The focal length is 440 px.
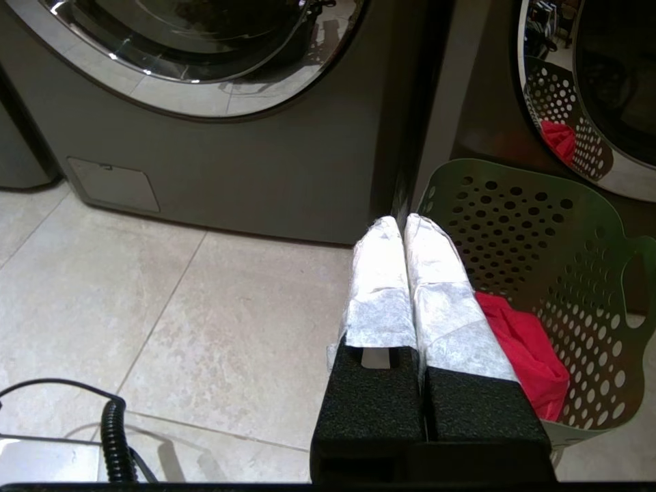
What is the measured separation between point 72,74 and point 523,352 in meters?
0.786

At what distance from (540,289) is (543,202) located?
0.572 ft

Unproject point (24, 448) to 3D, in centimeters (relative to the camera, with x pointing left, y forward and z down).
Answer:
(29.0, 45.1, 19.5)

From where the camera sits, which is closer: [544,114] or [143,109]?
[544,114]

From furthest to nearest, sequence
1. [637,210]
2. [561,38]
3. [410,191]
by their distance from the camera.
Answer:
[410,191]
[637,210]
[561,38]

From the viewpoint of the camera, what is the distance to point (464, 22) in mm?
538

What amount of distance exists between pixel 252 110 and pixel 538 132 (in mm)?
424

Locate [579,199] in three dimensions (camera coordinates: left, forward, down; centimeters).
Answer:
(-37.6, 63.2, -7.1)

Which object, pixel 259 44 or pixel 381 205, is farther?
pixel 381 205

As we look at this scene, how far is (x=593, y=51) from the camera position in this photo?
49.8cm

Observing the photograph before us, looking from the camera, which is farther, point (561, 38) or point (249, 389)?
point (249, 389)

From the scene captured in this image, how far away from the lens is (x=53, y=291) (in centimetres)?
85.9

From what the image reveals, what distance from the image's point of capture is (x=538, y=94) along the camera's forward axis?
1.803ft

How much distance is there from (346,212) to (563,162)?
1.269 ft

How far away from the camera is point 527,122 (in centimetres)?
58.7

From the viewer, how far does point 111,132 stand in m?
0.794

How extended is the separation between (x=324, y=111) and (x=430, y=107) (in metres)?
0.162

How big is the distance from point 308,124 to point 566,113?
375 mm

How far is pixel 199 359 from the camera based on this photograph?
774 mm

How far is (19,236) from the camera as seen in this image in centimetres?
93.6

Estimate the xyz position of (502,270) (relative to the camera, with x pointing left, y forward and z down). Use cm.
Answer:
(-31.6, 77.7, 4.3)

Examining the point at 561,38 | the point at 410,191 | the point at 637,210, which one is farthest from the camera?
the point at 410,191

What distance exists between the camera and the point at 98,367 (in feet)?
2.516
